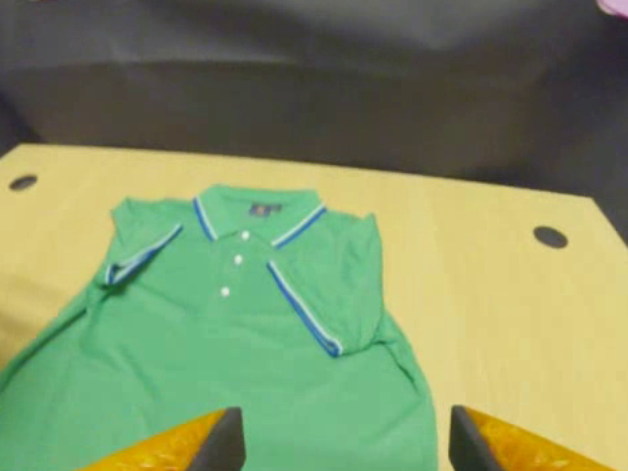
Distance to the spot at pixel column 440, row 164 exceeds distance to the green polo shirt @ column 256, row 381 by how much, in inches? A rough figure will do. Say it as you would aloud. Thirteen inches.
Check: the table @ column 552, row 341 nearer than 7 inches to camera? No.
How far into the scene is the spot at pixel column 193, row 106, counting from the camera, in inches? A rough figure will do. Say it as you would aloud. Twenty-six inches.
